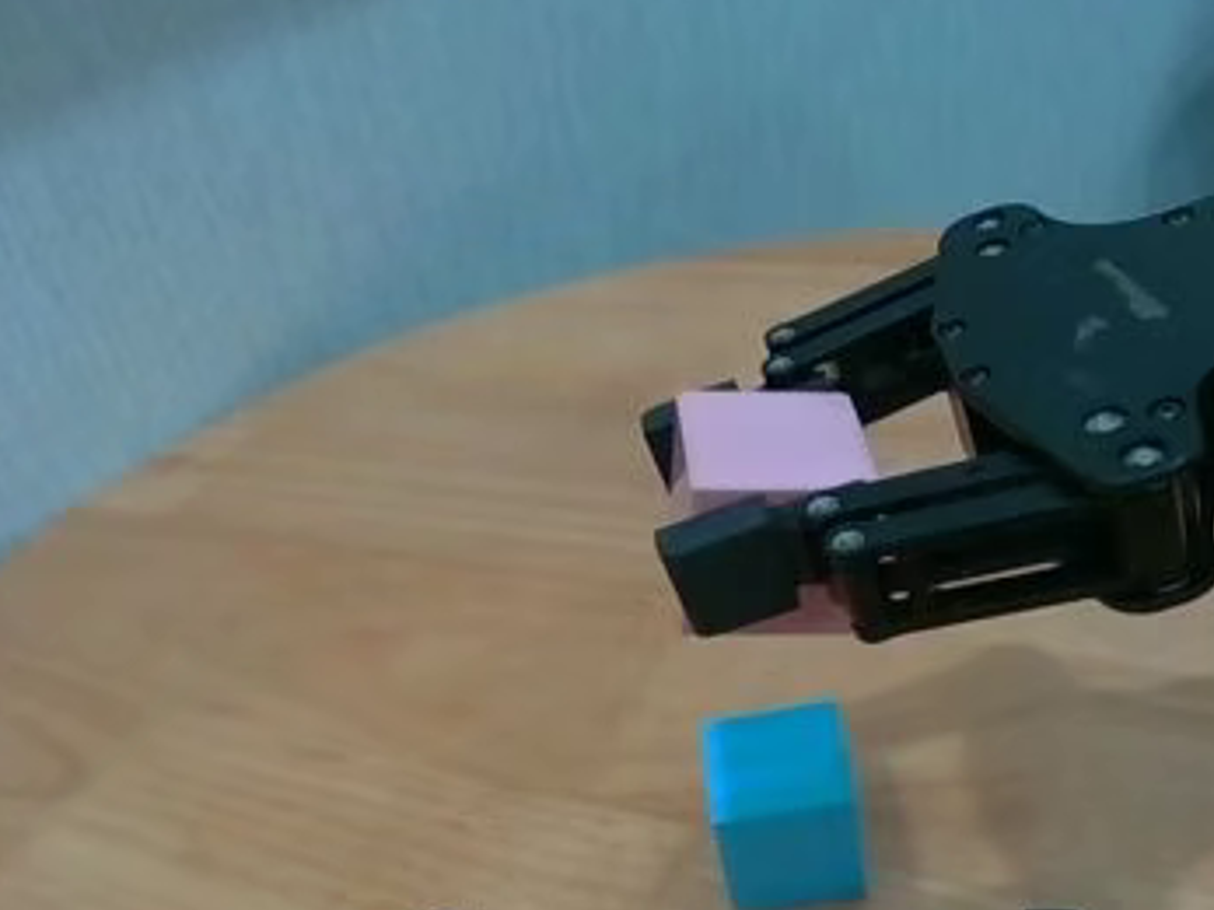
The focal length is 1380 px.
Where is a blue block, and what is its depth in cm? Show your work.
Location: (778, 771)
Opposite edges: (768, 713), (800, 903)
Apparent size = √((800 - 768)² + (903 - 713)²) = 193 px
Physical size ≈ 4.1 cm
Depth = focal length · physical size / apparent size = 1380 · 4.1 / 193 = 29.3 cm
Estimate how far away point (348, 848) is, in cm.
33.0
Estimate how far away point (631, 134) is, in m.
0.65
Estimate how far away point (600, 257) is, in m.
0.65
